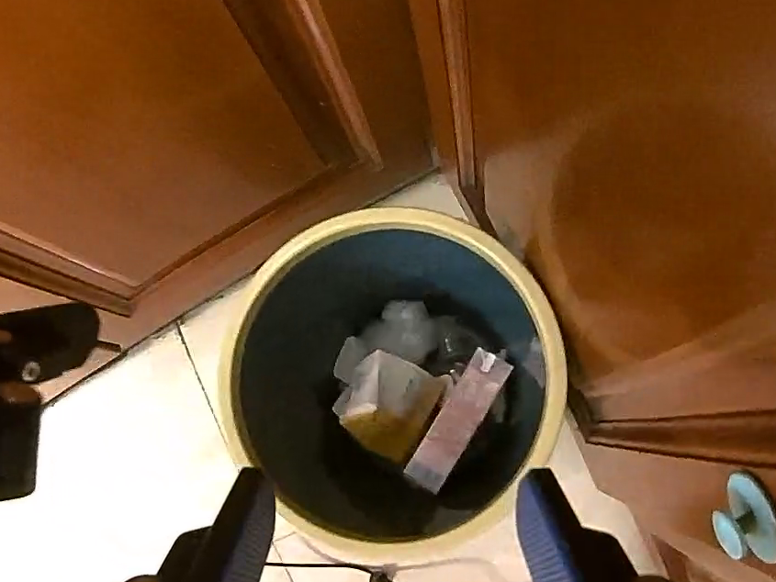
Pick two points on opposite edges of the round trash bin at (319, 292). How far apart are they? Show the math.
Real size ≈ 23.4 cm
Edges: (285, 246), (504, 514)
Size in pixels = √((504 - 285)² + (514 - 246)²) = 346 px
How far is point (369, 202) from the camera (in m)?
0.58
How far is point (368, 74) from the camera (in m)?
0.38
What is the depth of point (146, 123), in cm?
31.4
